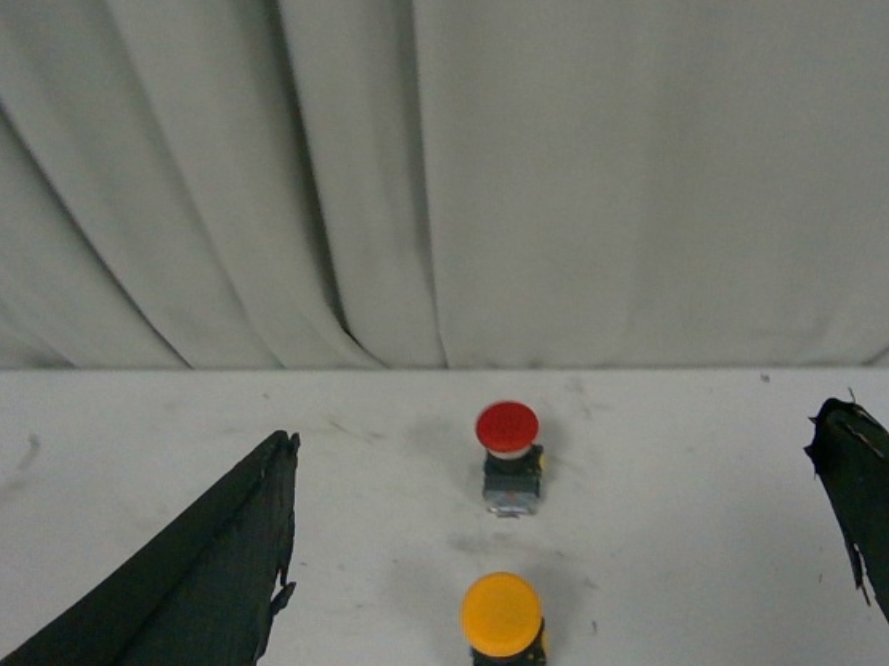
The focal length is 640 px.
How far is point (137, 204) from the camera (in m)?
0.411
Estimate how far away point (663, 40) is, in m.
0.312
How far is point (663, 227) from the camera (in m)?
0.394
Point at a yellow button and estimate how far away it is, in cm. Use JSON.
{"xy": [502, 618], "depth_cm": 28.0}
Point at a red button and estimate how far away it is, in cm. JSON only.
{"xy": [509, 456], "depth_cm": 37.1}
